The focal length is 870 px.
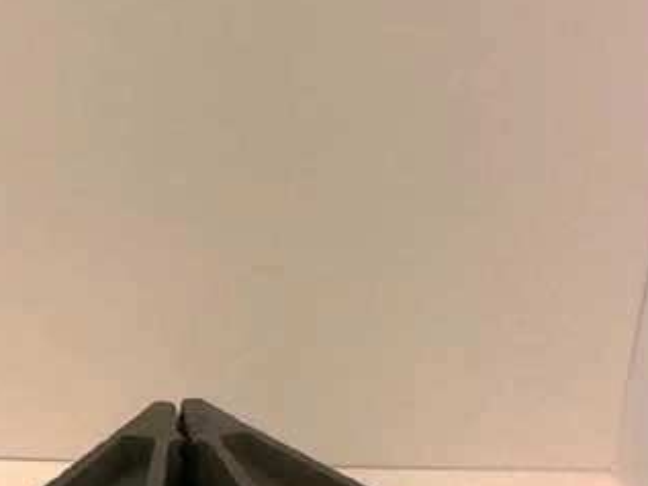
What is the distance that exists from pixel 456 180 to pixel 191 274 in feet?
0.597

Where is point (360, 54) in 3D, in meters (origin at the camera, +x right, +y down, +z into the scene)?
(0.018, -0.113, 0.546)

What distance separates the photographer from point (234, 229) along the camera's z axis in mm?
583

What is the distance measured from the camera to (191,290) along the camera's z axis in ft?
1.965

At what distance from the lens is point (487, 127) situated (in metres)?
0.573

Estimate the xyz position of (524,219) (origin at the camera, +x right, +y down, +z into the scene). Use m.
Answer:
(0.123, -0.014, 0.601)

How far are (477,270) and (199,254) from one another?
0.184 meters

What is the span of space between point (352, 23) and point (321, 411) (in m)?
0.278

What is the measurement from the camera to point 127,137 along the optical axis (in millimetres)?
549

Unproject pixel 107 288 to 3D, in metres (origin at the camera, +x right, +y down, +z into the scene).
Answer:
(-0.151, 0.032, 0.592)

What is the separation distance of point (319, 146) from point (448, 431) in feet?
0.792

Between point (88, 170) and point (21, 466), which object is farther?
point (21, 466)

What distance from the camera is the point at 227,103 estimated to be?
1.797ft

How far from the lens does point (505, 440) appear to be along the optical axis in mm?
671

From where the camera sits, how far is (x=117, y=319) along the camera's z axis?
60.3 cm

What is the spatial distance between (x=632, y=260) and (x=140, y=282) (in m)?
0.322

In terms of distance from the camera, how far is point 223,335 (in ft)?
2.020

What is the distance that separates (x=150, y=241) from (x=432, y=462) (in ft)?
0.896

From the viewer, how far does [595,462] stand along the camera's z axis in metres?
0.687
